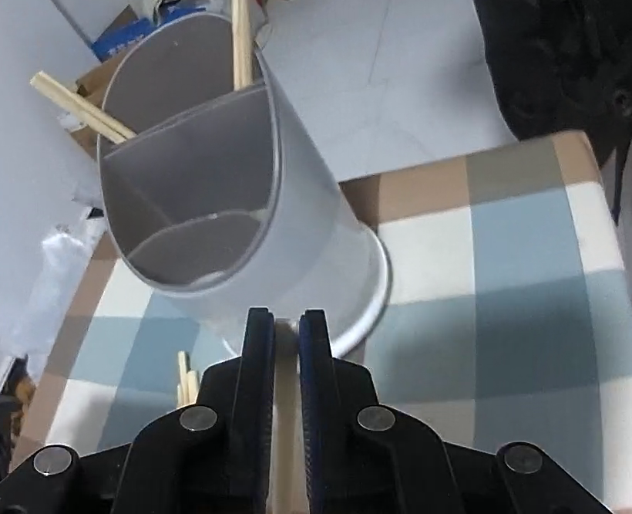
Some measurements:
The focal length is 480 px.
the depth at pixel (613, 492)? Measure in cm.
16.4
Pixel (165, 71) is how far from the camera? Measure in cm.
24.0
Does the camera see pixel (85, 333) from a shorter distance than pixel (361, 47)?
yes
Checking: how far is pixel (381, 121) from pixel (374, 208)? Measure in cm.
76.1
